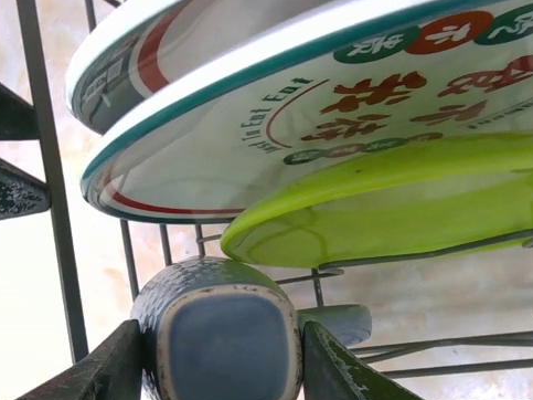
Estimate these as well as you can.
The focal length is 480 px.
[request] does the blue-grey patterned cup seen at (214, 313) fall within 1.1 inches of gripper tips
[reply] Yes.
